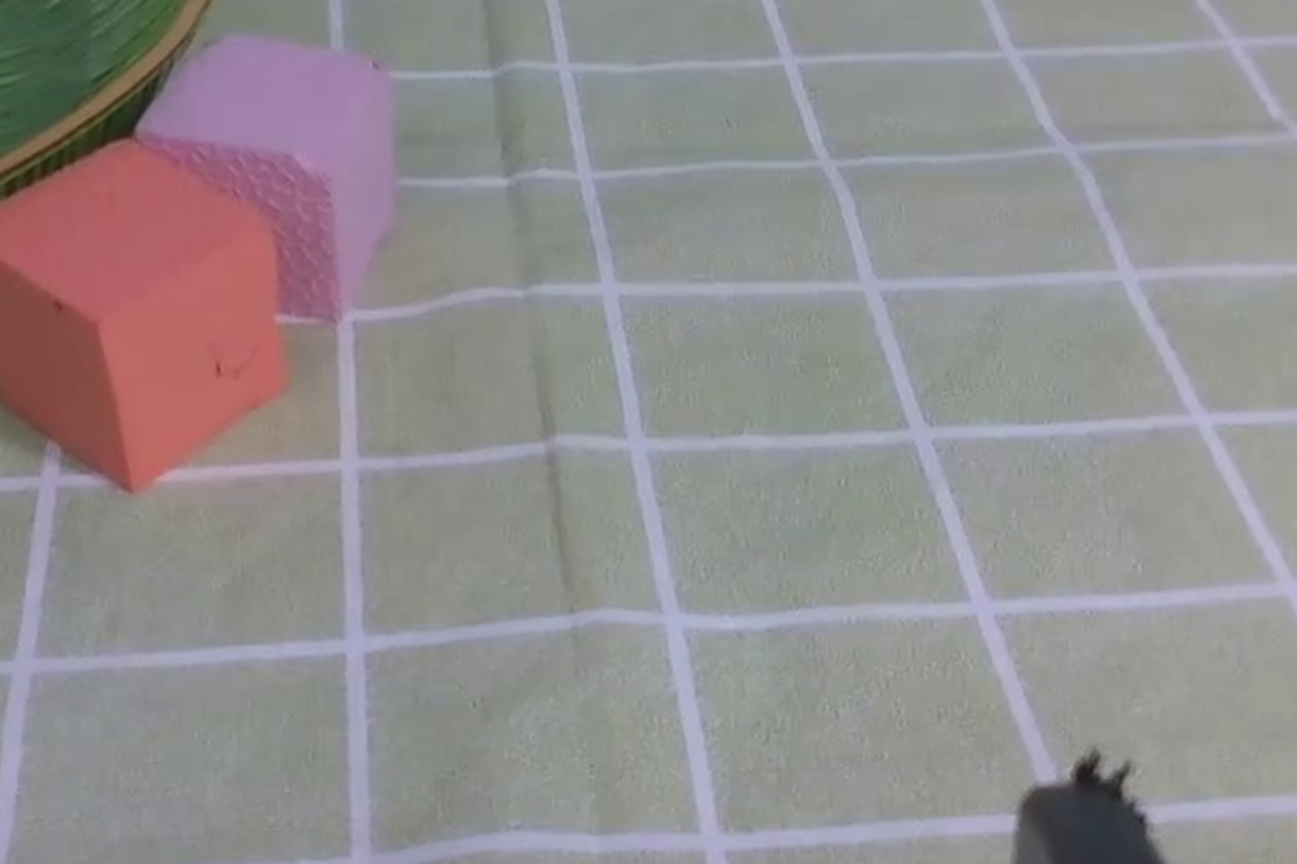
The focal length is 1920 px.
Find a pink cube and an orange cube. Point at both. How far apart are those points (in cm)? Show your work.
Pink cube: pixel (270, 113), depth ≈ 34.7 cm
Orange cube: pixel (119, 262), depth ≈ 31.5 cm
Offset across the image ≈ 3.6 cm
Depth offset = 34.7 − 31.5 = 3.2 cm
Total distance = √(offset across the image² + depth offset²) = √(3.6² + 3.2²) = 4.8 cm
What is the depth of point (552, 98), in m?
0.43
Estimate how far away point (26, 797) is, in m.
0.28
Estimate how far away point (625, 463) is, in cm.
34.0
